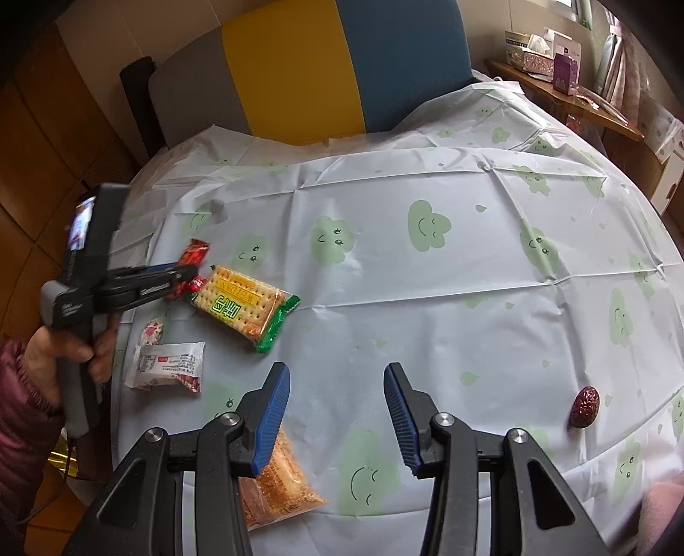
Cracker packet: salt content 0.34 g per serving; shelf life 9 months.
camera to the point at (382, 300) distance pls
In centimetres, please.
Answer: 21.6 centimeters.
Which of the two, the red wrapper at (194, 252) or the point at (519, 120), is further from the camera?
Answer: The point at (519, 120).
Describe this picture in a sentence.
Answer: A gripper's two jaws reach over a bed covered with a white sheet with green smiling shapes, where several packaged snacks lie while a person at the left holds another gripper.
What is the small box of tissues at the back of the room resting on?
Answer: It is resting on a wooden table beside the bed.
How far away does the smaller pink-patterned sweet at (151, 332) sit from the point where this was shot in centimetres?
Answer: 23.6 centimeters.
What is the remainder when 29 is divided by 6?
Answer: The remainder is 5
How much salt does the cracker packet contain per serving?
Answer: The cracker packet contains 0.34 g of salt per serving.
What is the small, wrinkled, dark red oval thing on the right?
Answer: A dried date
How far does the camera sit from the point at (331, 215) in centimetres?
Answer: 27.6 centimeters.
